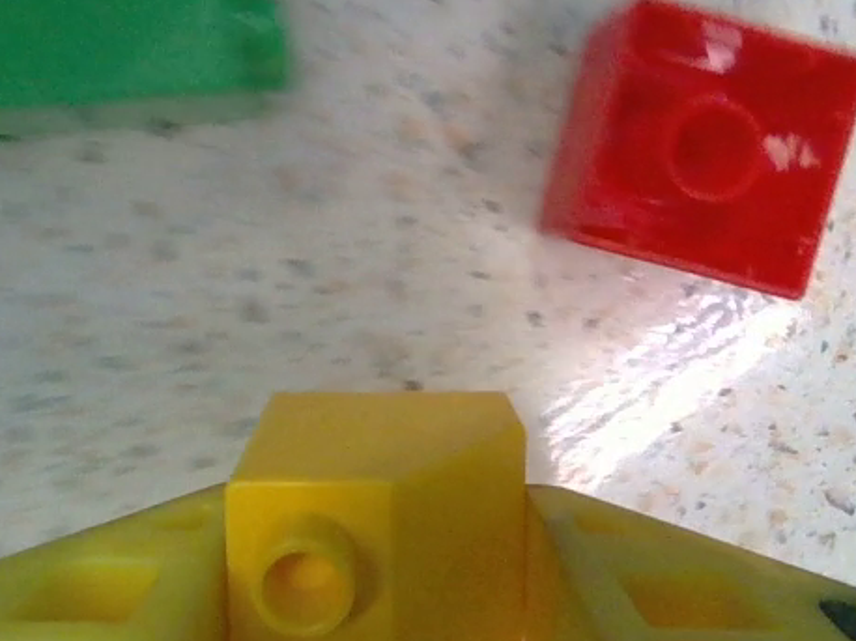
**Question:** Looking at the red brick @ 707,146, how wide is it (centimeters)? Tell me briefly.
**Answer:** Best guess: 3.5 cm.

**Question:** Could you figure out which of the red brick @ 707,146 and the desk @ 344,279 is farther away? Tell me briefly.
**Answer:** That would be the desk.

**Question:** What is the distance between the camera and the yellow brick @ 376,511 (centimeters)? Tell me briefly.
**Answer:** Its depth is about 6.9 cm.

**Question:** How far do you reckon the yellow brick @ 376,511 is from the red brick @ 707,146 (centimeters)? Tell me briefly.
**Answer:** Somewhere around 6.1 cm.

